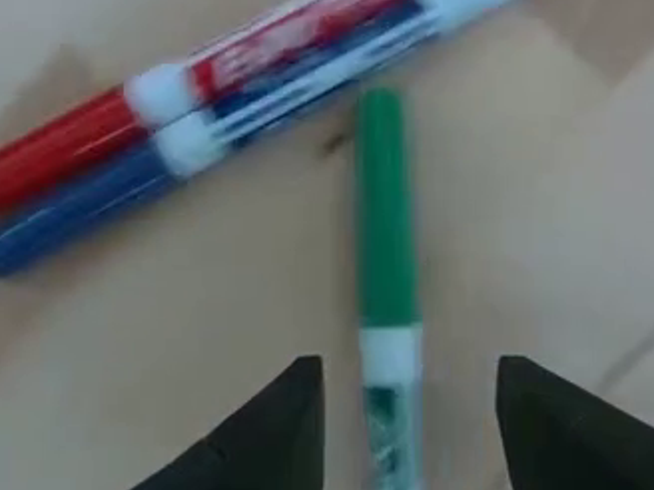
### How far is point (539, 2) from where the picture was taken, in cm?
13.6

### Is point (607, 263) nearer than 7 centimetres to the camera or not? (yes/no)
No.

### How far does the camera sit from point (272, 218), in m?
0.137

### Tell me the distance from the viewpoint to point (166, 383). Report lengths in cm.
13.7

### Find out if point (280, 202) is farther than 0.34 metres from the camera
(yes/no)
No.

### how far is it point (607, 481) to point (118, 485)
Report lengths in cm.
10.5

